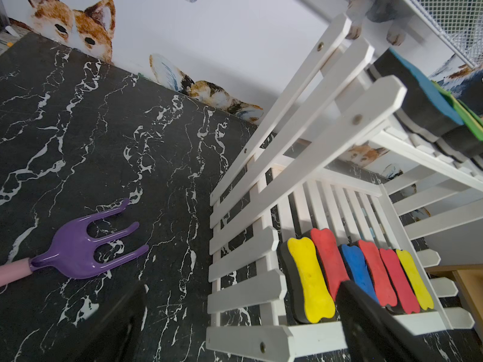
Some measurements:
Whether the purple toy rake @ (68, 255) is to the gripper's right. no
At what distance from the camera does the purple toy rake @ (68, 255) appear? ~23.1cm
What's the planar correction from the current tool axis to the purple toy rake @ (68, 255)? left by 19.8cm, down by 9.2cm
